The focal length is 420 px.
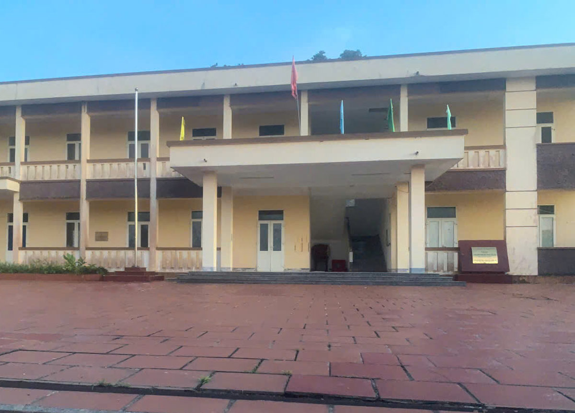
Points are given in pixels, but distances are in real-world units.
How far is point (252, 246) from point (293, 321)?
10.2m

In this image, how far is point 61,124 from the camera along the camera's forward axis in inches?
632

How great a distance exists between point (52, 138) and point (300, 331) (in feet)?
50.5

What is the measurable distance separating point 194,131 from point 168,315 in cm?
1078

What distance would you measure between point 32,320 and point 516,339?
552 cm

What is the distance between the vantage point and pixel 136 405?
8.08 ft

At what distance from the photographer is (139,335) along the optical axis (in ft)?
13.9

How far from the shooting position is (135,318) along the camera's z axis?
537 cm

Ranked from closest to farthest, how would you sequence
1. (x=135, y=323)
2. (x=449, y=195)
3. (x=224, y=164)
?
(x=135, y=323) → (x=224, y=164) → (x=449, y=195)

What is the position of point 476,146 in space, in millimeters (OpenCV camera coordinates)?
(5785, -1840, 12984)

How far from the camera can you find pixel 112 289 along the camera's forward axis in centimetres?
987

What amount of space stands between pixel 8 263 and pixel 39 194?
2497mm

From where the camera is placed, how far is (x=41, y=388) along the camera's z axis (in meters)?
2.74

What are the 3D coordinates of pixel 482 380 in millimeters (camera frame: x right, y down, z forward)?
(1295, 1155, 2814)

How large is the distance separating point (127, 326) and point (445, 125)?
12.6 meters

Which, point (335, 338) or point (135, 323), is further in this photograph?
point (135, 323)

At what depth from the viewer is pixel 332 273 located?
11.8 m

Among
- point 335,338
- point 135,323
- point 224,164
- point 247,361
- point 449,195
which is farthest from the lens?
point 449,195

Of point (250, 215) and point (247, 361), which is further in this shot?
point (250, 215)

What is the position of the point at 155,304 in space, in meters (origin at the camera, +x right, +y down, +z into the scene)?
(-2.12, 1.59, 6.85)

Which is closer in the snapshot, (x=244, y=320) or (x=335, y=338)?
(x=335, y=338)

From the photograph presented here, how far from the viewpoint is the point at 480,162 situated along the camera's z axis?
1280cm

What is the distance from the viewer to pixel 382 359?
3.32m
